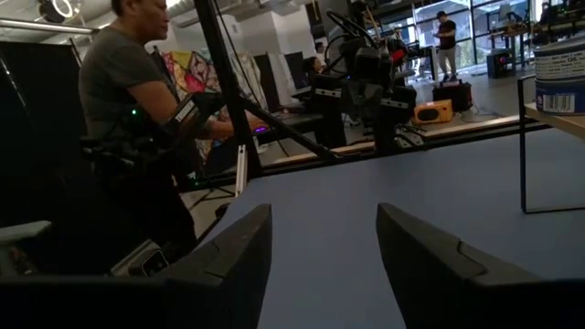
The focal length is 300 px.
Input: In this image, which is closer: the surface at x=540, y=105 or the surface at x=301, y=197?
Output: the surface at x=540, y=105
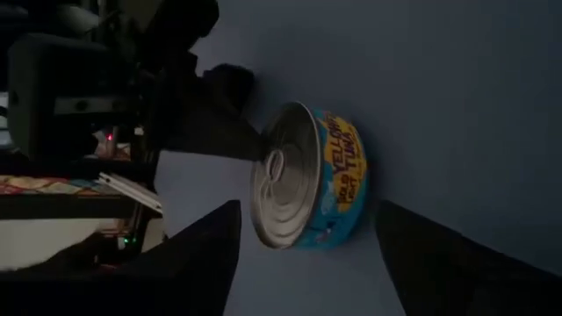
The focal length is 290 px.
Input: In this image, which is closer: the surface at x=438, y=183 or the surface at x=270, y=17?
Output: the surface at x=438, y=183
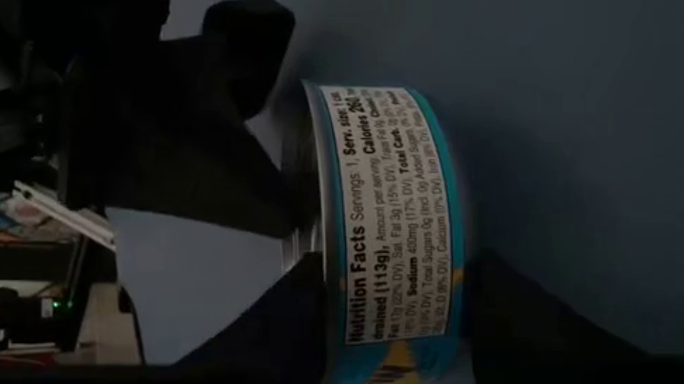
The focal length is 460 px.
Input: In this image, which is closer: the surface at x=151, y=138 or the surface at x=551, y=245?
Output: the surface at x=551, y=245
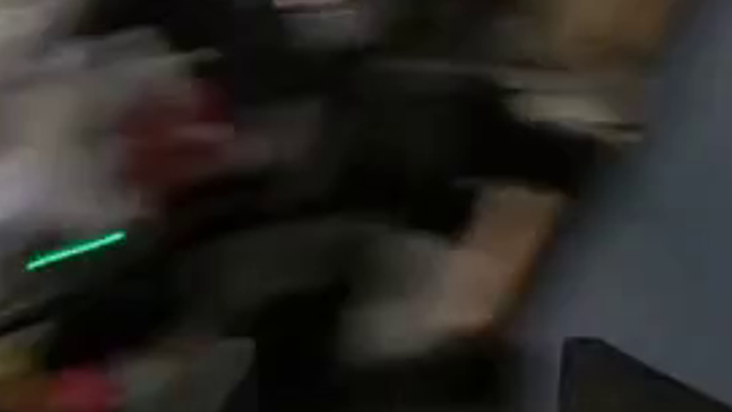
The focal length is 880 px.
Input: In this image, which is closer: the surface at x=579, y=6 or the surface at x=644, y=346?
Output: the surface at x=644, y=346
